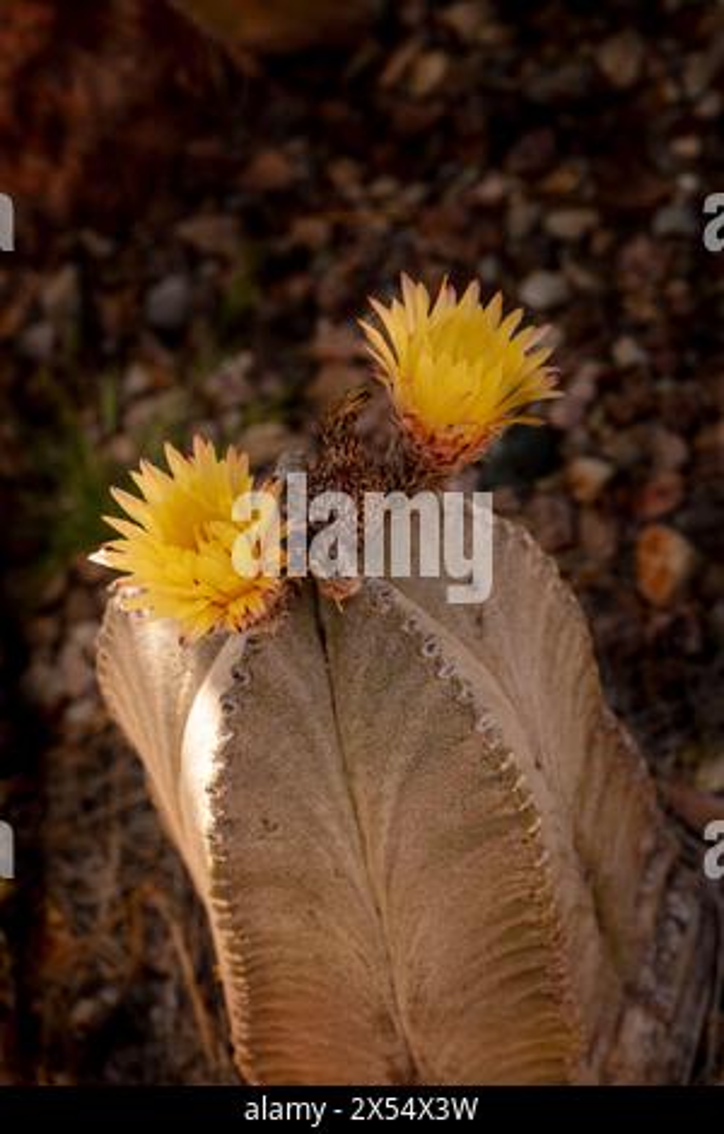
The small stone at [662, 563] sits 0.821 metres from the camera.
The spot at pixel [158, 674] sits 0.604 metres from the camera.
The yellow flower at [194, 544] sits 0.522 metres from the camera.
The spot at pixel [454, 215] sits 0.946 metres from the camera.
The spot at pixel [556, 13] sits 0.987 metres from the camera.
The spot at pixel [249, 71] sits 1.008 metres from the camera.
